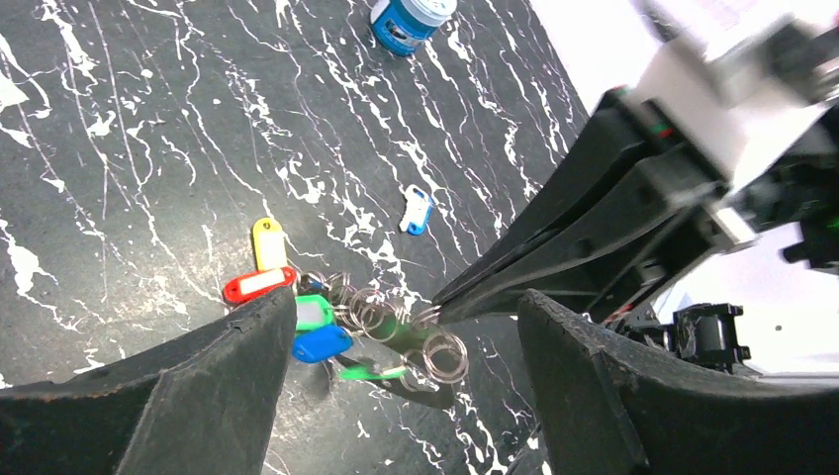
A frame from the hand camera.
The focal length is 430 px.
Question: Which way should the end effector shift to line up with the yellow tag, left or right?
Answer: Left, that's it.

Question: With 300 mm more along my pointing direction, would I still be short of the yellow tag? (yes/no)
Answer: No.

